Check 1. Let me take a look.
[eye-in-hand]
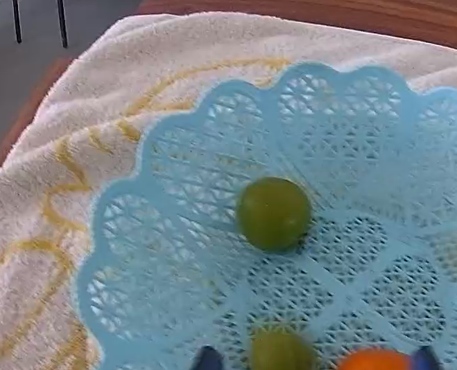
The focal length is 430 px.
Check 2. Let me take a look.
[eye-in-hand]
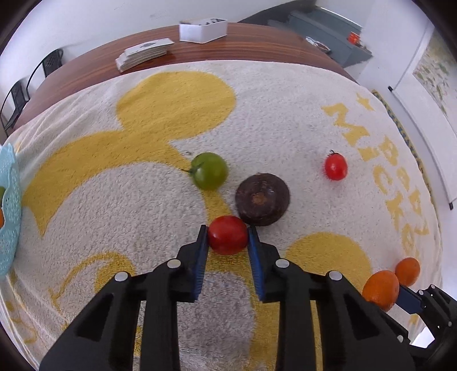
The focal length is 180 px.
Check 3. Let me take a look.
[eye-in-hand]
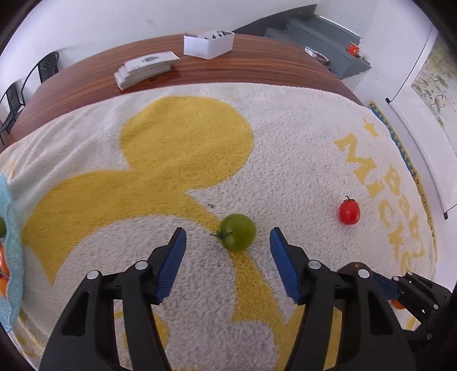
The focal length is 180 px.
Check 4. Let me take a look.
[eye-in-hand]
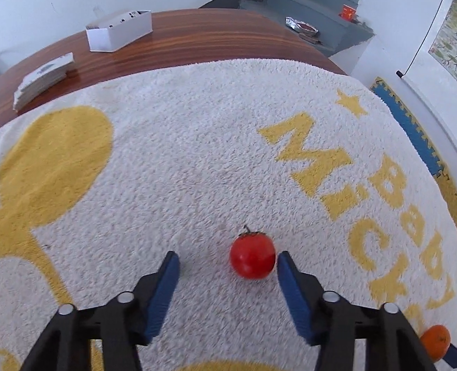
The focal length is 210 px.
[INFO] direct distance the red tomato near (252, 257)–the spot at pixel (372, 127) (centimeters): 23
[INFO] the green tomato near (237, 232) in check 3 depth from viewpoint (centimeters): 12
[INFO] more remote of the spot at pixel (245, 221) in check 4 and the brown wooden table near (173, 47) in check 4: brown wooden table near (173, 47) in check 4
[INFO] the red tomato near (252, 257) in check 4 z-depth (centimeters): 11
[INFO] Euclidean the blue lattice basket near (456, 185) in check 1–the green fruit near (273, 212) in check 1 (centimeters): 10
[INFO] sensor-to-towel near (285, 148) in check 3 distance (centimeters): 19
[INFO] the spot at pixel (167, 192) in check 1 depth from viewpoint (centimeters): 20
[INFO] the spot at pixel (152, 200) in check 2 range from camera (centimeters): 14
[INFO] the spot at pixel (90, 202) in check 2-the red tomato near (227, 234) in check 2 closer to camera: red tomato near (227, 234) in check 2
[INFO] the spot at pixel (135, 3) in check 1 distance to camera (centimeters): 205
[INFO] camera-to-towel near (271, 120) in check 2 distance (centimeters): 18
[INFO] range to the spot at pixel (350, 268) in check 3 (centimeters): 11
